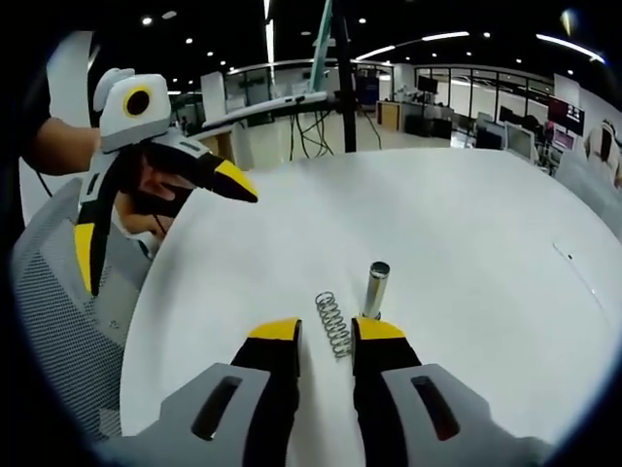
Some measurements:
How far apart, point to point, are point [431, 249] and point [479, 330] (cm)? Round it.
11 centimeters

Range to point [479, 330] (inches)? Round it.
5 inches

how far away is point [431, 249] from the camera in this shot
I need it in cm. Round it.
20 centimeters

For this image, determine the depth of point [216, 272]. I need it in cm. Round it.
20 centimeters

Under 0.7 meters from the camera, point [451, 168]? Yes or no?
Yes

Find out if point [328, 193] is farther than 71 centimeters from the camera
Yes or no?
No

